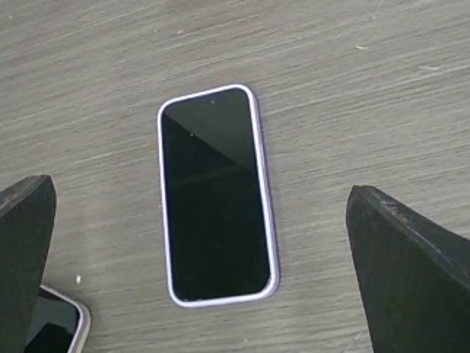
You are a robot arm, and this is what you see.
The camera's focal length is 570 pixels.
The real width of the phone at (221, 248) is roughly 7.5 cm.
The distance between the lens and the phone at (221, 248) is 38.1 cm.
